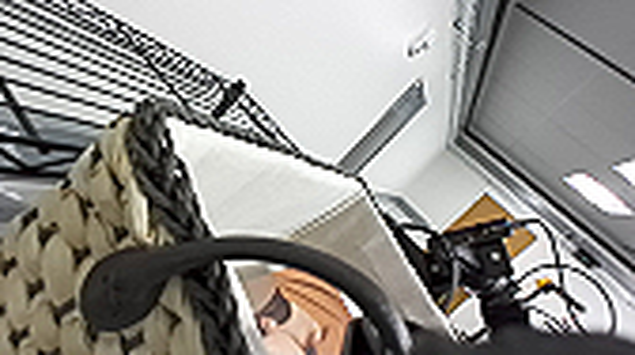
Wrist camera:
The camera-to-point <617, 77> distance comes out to 1.72 meters.
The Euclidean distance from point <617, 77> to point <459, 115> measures 1.29 meters.
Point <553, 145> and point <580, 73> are 1.14 meters apart.
